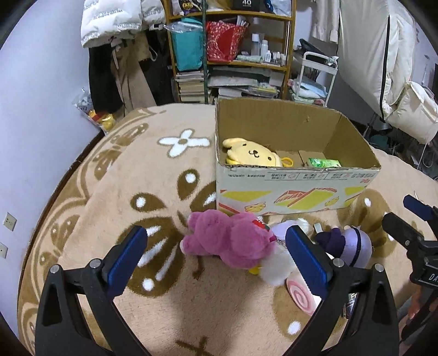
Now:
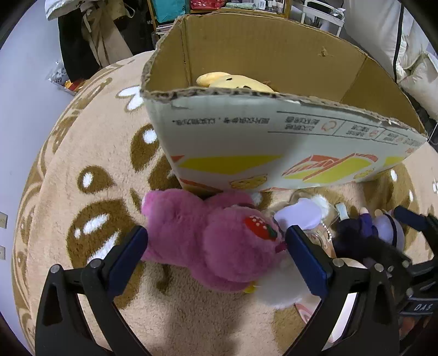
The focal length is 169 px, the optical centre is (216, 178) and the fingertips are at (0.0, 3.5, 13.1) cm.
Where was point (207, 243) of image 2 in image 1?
[232, 235]
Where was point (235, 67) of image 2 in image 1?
[248, 133]
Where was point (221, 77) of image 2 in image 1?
[239, 142]
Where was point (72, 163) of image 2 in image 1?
[124, 188]
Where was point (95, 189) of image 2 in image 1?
[149, 209]
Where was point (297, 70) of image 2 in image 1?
[290, 133]
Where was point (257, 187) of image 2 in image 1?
[260, 211]
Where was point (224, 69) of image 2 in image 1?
[241, 135]
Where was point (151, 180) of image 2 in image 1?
[192, 206]
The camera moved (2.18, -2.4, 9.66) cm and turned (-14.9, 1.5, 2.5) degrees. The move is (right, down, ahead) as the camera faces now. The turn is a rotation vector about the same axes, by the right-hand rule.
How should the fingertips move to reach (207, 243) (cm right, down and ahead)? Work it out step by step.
Match in image 1: (232, 235)
Lens distortion: small
Without the rotation = (232, 235) rotated by (14.9, -1.5, -2.5) degrees = (228, 188)
Shift in y = 188 - 243 = -55 px
Pixels from centre = 188 - 178 = 10 px
Depth = (focal length · move down - pixels from centre · move ahead) / shift = (169 · (-2.4) - 10 · 9.66) / (-55) = (-405.6 - 96.6) / (-55) = -502.2 / (-55) = 9.1 cm
Right of the camera ≈ -0.5 cm
Down from the camera ≈ 3.7 cm
Offset = (right, down, depth) - fingertips = (-0.5, 3.7, 9.1) - (0.0, 3.5, 13.1) = (-0.5, 0.2, -4.0) cm
Would the fingertips close on that exact spot? maybe
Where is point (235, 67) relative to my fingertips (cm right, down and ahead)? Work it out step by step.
Match in image 1: (248, 133)
Lens distortion: too large to triangulate
Depth ≈ 16.6 cm
Right of the camera ≈ 2.2 cm
Down from the camera ≈ -13.1 cm
Offset = (right, down, depth) - fingertips = (2.2, -13.1, 16.6) - (0.0, 3.5, 13.1) = (2.2, -16.6, 3.5) cm
Would the fingertips close on that exact spot? no
